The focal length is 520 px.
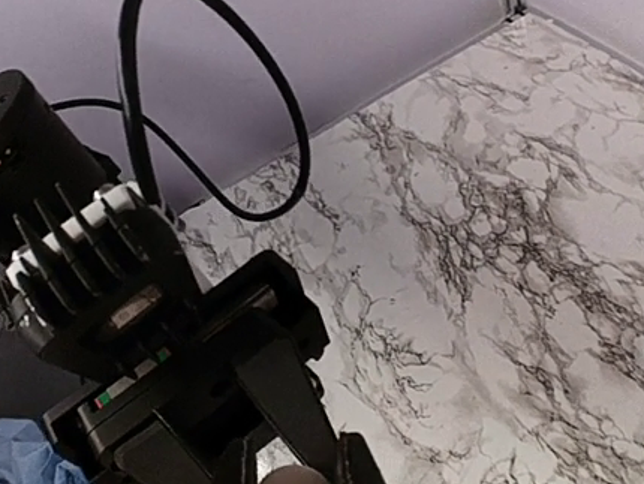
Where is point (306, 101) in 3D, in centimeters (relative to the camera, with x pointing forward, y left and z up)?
(78.0, 2.3, 21.7)

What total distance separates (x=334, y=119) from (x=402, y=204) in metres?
0.24

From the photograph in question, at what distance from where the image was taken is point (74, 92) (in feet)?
2.03

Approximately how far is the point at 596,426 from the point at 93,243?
0.45 meters

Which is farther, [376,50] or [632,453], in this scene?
[376,50]

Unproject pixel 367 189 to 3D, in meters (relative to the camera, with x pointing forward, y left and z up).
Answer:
(0.657, -0.058, 0.067)

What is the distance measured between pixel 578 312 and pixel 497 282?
3.61 inches

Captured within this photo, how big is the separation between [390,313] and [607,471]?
0.27 metres

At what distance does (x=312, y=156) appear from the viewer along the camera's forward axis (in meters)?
0.73

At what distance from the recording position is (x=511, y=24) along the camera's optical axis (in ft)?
2.49

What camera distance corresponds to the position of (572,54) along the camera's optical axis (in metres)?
0.67

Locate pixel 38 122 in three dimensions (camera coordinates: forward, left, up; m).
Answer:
(0.159, 0.100, 0.041)

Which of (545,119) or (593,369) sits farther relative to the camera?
(545,119)

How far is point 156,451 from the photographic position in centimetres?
14.0

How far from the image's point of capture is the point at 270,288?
0.18 m

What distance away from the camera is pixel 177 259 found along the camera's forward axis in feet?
0.32

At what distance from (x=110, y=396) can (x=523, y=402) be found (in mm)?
389

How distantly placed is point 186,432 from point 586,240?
1.579 feet

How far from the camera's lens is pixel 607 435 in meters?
0.39

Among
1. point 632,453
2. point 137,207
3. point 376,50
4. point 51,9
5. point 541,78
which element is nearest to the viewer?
point 137,207

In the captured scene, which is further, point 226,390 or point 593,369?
point 593,369

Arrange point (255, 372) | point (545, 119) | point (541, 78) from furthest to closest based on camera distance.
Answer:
point (541, 78)
point (545, 119)
point (255, 372)

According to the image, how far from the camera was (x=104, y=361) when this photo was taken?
11.1 cm
